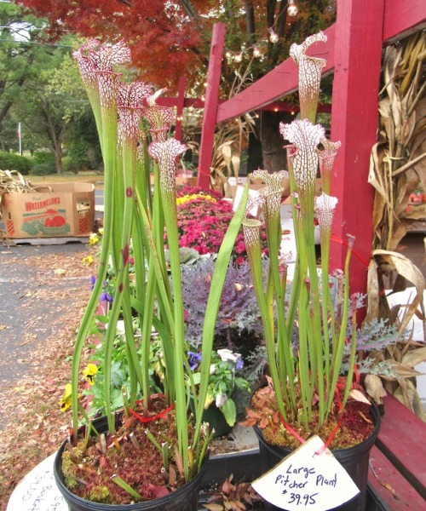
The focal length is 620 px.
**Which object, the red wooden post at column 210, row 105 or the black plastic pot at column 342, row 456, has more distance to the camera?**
The red wooden post.

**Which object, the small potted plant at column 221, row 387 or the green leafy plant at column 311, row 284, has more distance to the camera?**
The small potted plant.

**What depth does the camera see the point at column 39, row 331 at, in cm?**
258.2 centimeters.

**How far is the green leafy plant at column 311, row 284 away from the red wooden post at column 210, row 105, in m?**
2.414 meters.

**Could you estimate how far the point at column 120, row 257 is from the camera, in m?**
0.856 meters.

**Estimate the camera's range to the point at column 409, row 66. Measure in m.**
1.131 meters.

